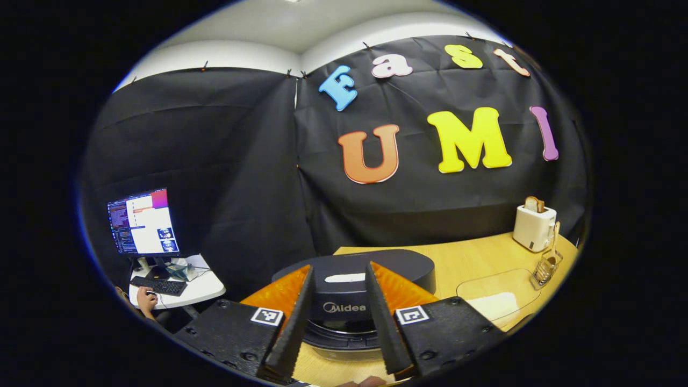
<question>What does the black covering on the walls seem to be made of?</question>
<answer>Fabric or cloth</answer>
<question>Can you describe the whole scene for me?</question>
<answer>A gripper reaches toward a dark Midea appliance on a light wood-coloured table, with a white toaster off to the right. Black fabric covers the walls behind, decorated with colourful letters spelling "Fast UMI". On the left, a lit computer monitor and a keyboard sit on a white desk, where someone's hand is resting.</answer>
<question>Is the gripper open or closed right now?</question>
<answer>The gripper is open, with a gap between its two fingers.</answer>
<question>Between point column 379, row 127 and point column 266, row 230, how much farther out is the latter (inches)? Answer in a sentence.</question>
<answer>It's 5.9 inches deeper.</answer>
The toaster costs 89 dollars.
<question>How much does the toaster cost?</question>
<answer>89 dollars</answer>
